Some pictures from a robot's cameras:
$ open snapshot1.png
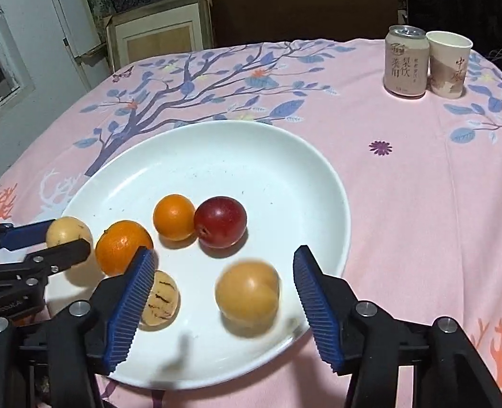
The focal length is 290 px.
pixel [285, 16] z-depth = 1067 mm
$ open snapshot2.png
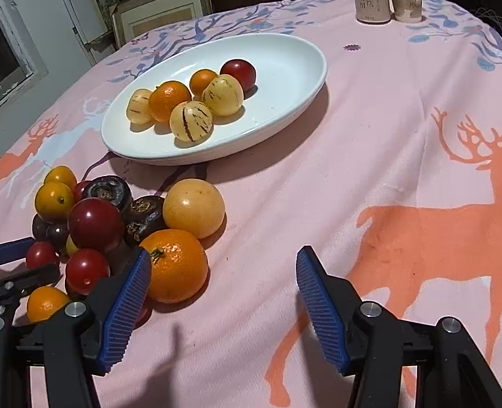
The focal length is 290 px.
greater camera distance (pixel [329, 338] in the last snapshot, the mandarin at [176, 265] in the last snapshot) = the mandarin at [176, 265] in the last snapshot
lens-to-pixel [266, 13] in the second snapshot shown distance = 537 mm
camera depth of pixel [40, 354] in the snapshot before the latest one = 60 mm
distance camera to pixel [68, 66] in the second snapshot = 1226 mm
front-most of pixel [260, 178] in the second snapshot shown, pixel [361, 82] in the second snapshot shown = pixel [260, 178] in the second snapshot shown
